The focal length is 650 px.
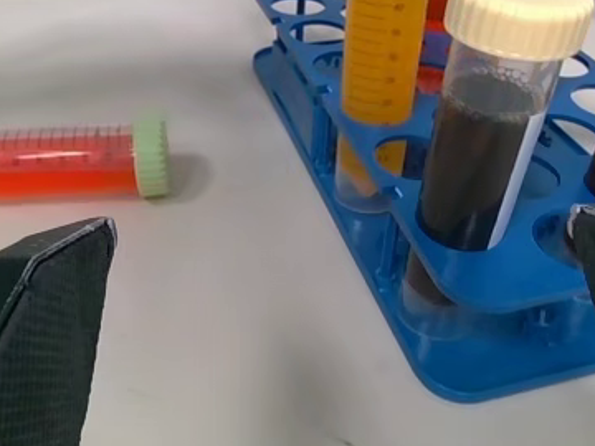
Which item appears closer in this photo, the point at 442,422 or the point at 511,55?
the point at 511,55

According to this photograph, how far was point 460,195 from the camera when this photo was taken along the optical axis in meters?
0.175

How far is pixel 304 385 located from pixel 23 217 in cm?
12.9

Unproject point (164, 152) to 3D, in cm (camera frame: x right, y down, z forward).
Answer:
(-5.2, -2.8, 25.3)

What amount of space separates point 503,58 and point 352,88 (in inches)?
3.48

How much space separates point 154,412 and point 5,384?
0.411ft

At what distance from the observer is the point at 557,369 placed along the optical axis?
0.658 ft

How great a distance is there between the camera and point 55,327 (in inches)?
2.98

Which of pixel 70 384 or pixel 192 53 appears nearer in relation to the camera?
pixel 70 384

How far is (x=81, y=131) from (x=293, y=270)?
0.329ft

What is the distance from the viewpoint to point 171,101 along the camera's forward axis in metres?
0.324

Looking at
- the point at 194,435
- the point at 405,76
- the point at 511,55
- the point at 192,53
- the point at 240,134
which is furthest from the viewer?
the point at 192,53

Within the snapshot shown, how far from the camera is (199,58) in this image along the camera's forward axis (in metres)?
0.363

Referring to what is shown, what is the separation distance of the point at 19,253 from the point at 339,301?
0.514ft

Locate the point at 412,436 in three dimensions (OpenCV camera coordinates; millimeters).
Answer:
(32, 59, 184)

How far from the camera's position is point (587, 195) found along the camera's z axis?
0.209 m

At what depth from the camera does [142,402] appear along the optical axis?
18.5 cm

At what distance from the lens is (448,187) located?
0.176 m

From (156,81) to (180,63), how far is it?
24 millimetres

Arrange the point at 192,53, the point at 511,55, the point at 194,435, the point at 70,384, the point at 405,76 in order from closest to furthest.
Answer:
the point at 70,384 < the point at 511,55 < the point at 194,435 < the point at 405,76 < the point at 192,53

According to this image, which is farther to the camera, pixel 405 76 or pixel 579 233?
pixel 405 76

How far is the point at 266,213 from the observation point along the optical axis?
0.846 feet

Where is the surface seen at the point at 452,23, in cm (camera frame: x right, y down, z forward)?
(3.6, -4.7, 15.4)
